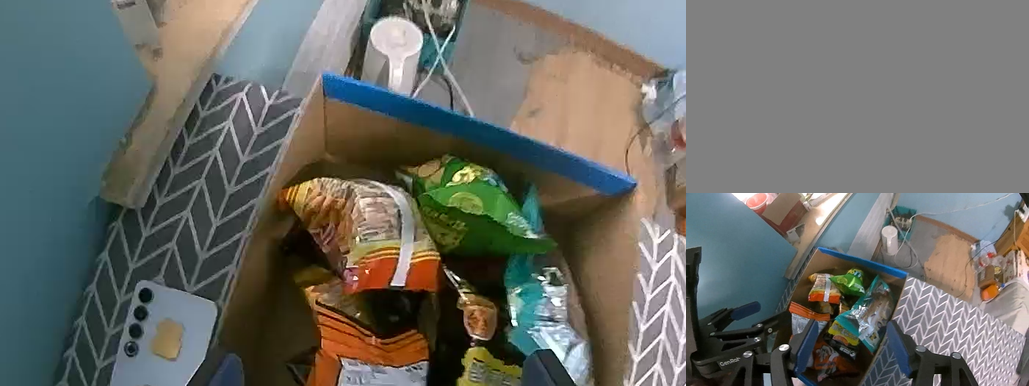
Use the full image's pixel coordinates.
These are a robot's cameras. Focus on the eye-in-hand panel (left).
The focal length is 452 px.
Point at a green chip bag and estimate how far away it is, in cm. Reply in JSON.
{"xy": [475, 210], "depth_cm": 25.0}
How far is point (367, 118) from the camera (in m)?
0.295
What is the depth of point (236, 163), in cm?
35.9
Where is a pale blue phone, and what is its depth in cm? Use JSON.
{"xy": [158, 358], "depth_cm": 30.6}
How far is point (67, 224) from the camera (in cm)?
27.6
